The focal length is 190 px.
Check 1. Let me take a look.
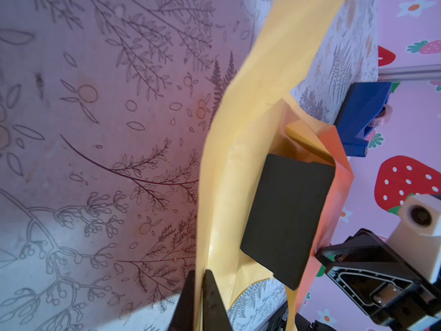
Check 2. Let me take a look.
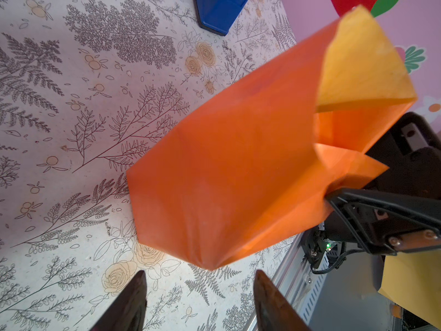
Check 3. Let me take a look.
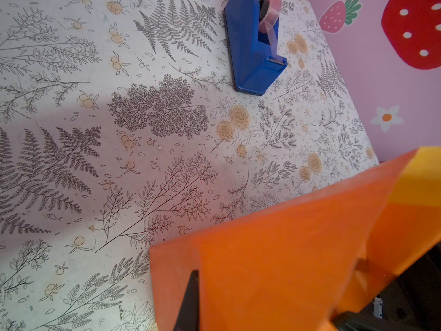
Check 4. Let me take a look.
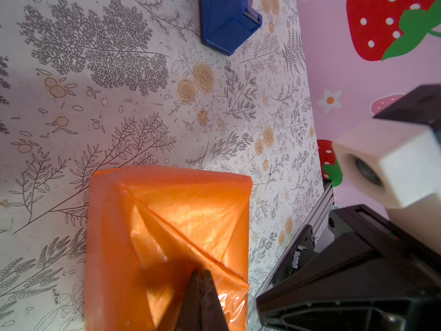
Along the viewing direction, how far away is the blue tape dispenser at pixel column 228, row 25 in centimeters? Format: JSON {"answer_cm": 24.7}
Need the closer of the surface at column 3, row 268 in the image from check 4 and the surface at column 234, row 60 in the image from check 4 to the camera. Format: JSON {"answer": "surface at column 3, row 268 in the image from check 4"}
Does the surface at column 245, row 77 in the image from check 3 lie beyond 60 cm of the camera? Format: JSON {"answer": false}
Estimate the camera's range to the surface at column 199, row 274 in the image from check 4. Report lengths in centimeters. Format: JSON {"answer_cm": 8.7}
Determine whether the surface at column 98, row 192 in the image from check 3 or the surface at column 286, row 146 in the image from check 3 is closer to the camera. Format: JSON {"answer": "surface at column 98, row 192 in the image from check 3"}
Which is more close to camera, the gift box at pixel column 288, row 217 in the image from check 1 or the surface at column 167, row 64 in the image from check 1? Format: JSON {"answer": "surface at column 167, row 64 in the image from check 1"}
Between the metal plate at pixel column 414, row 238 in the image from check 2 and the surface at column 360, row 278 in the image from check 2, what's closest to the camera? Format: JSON {"answer": "metal plate at pixel column 414, row 238 in the image from check 2"}
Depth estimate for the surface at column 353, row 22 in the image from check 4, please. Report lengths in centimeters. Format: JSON {"answer_cm": 49.7}
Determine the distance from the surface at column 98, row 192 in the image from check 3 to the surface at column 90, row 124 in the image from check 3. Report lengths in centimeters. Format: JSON {"answer_cm": 7.2}
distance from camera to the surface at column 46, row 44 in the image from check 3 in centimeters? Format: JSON {"answer_cm": 19.1}
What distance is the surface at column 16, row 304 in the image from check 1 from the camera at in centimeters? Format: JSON {"answer_cm": 8.2}
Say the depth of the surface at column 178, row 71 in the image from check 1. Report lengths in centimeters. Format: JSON {"answer_cm": 12.5}
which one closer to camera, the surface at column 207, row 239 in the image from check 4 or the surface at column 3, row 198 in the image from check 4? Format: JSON {"answer": "surface at column 207, row 239 in the image from check 4"}
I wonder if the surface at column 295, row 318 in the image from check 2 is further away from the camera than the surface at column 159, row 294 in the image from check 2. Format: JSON {"answer": false}
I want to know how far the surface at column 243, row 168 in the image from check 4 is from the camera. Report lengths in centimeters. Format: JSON {"answer_cm": 33.4}
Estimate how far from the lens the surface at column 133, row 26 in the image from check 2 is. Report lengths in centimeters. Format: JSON {"answer_cm": 23.8}
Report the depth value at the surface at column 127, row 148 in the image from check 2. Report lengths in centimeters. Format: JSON {"answer_cm": 20.5}
